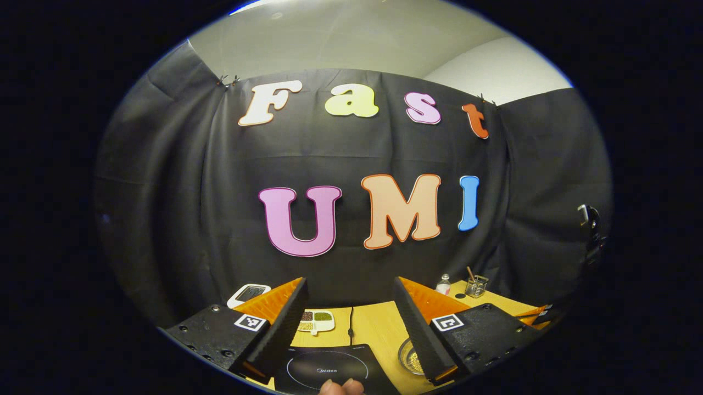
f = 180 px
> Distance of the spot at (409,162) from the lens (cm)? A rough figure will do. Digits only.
64
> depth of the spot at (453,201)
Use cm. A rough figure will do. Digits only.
66
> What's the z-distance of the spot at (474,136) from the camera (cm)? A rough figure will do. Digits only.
67
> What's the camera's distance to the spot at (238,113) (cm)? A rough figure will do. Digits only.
61
